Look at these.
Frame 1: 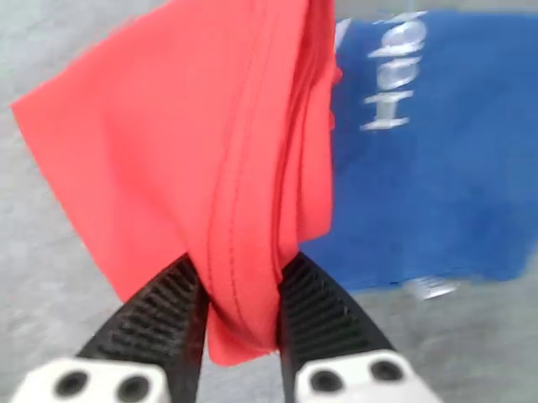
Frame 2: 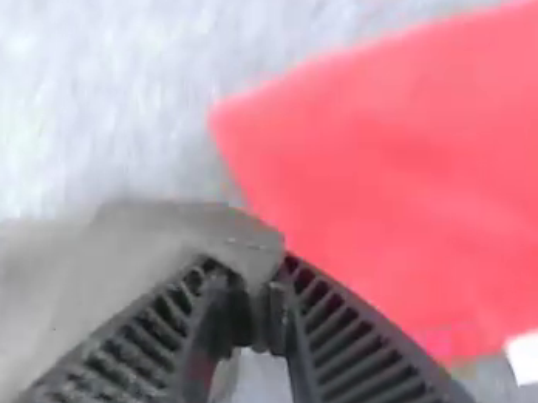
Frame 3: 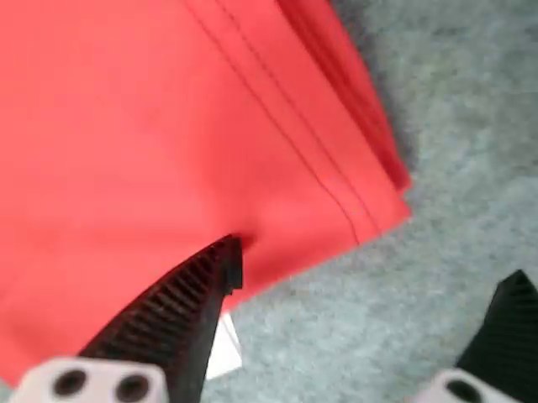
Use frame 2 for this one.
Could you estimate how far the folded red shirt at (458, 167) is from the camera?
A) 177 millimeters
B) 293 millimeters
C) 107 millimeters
B
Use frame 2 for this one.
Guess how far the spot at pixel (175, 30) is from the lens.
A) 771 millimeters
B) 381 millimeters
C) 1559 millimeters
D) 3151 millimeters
B
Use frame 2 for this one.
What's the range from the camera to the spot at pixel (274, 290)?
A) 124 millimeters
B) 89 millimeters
A
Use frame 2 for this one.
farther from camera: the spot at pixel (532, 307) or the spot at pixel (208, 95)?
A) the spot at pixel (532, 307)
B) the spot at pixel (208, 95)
B
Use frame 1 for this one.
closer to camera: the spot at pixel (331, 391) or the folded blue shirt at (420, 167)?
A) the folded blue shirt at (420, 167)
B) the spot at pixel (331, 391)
B
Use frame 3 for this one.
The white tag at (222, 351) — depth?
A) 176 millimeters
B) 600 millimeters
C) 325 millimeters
A
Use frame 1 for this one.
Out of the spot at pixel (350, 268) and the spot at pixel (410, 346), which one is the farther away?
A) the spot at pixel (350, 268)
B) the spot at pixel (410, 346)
B
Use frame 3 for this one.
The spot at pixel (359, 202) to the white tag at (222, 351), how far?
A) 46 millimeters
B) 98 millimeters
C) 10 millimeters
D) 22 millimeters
B
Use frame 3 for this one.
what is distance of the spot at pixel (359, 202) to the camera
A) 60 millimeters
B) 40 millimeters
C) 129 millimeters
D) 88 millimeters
C
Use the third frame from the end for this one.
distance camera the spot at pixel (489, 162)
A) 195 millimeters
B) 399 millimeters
A
